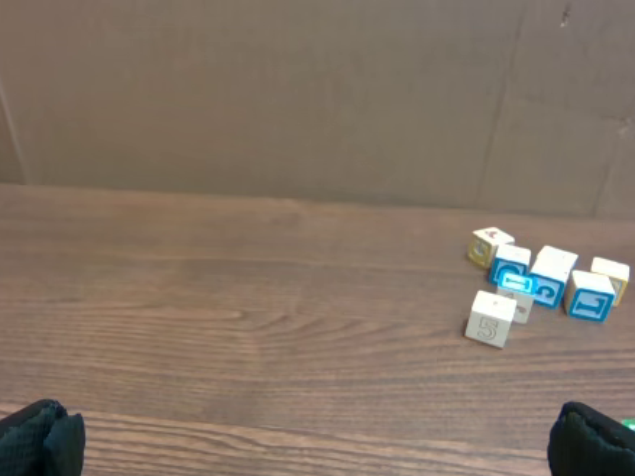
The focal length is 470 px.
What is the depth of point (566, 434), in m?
0.08
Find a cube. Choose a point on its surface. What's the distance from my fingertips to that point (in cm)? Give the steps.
Where the fingertips would meet: at (295, 427), depth ≈ 9.5 cm
Cube: at (492, 308), depth ≈ 35.8 cm
Forward = object depth − fingertip depth = 35.8 − 9.5 = 26.3 cm
Right of the fingertips ≈ 14.8 cm
Down from the fingertips ≈ 0.3 cm
Distance = √(forward² + right² + down²) = √(26.3² + 14.8² + 0.3²) = 30.2 cm
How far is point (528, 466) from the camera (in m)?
0.27
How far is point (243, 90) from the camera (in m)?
0.57
